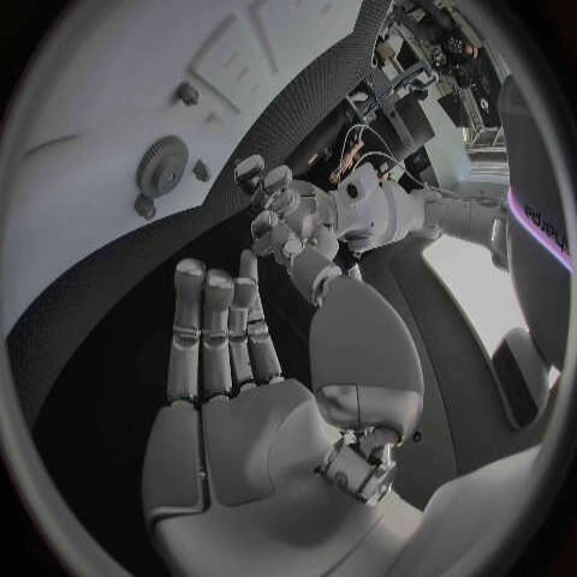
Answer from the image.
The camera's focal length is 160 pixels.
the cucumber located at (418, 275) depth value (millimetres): cucumber not visible
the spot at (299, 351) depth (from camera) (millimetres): 1201
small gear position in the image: (162, 166)
